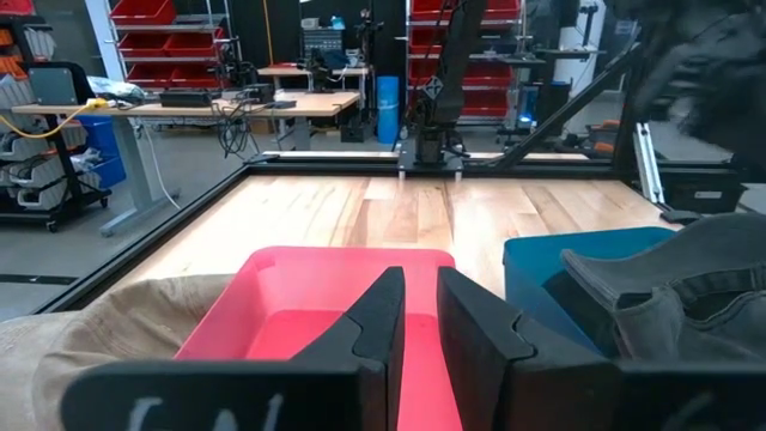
**Question:** How far off is the red tray at <299, 285> from the hand's fingertips?
[A] 284 mm
[B] 191 mm
[C] 631 mm
[D] 423 mm
**Answer:** [A] 284 mm

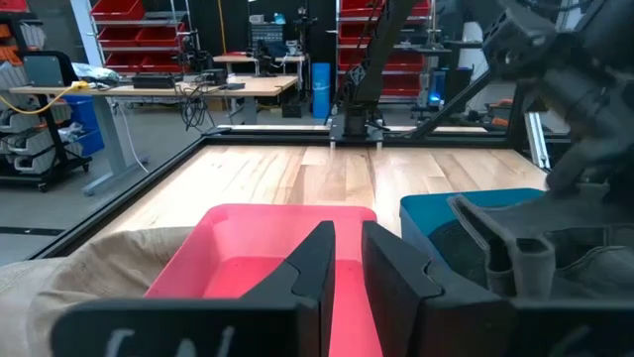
**Question:** How far off is the red tray at <245, 236> from the hand's fingertips?
[A] 522 mm
[B] 285 mm
**Answer:** [B] 285 mm

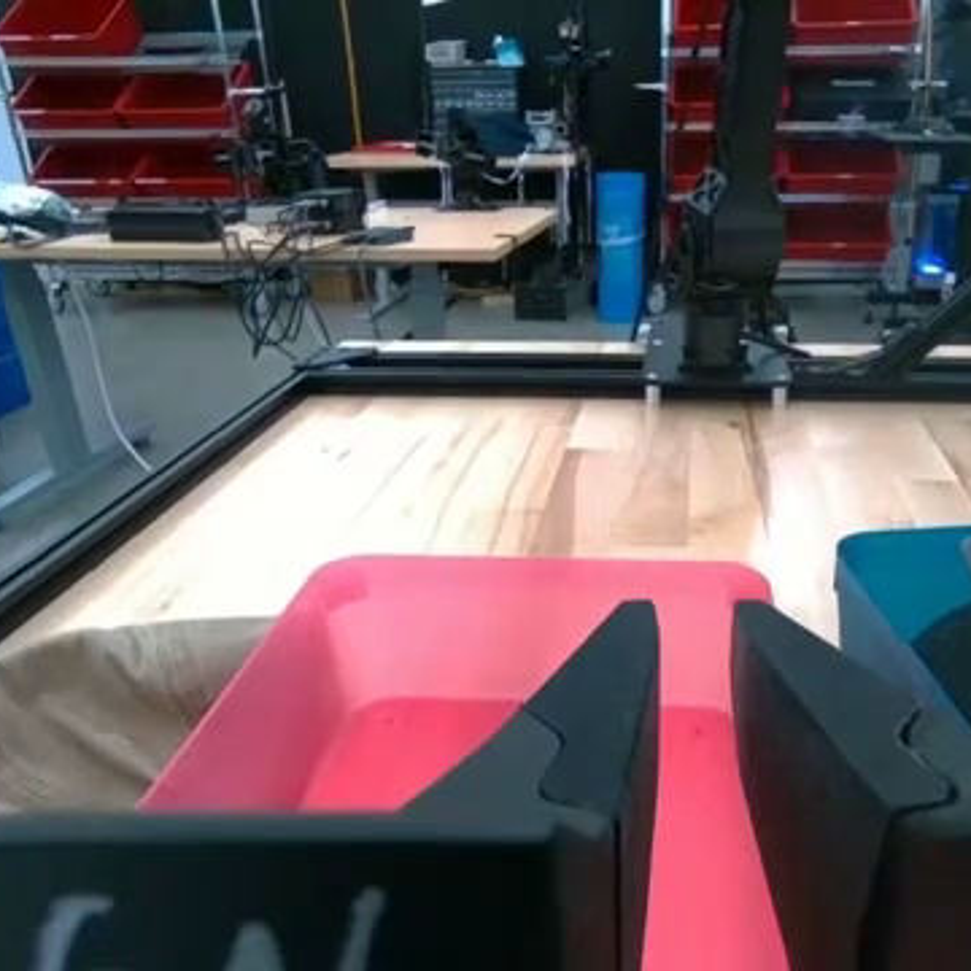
**Question:** How far off is the red tray at <414, 643> from the hand's fingertips?
[A] 1314 mm
[B] 612 mm
[C] 133 mm
[D] 285 mm
**Answer:** [D] 285 mm

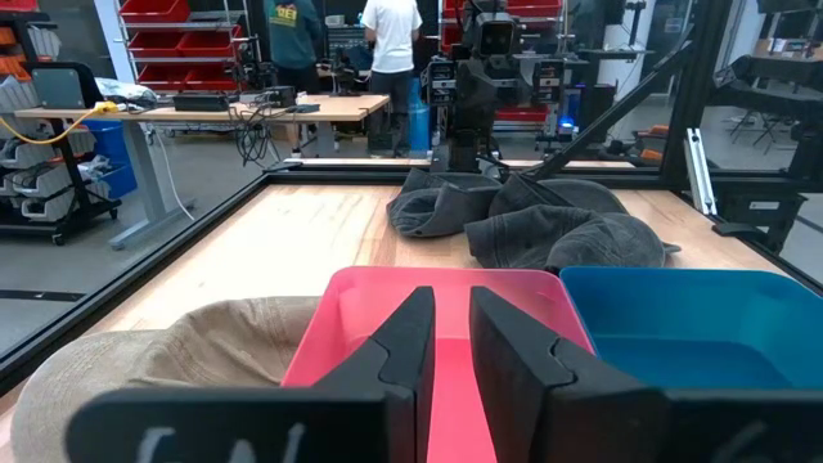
**Question:** How far off is the pink plastic bin at <367, 291> from the hand's fingertips?
[A] 262 mm
[B] 384 mm
**Answer:** [A] 262 mm

